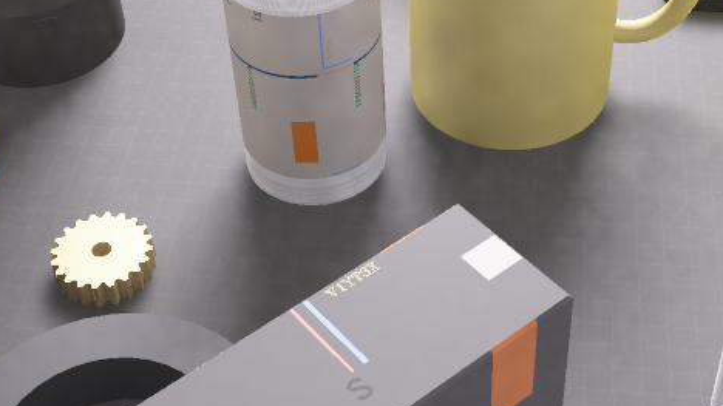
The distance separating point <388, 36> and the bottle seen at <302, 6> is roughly 14.9 centimetres.
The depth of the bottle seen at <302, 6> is 47.1 centimetres.
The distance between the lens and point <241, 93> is 51.9 centimetres.
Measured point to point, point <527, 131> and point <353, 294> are 30.3 centimetres apart.
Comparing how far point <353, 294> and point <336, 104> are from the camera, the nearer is point <353, 294>.
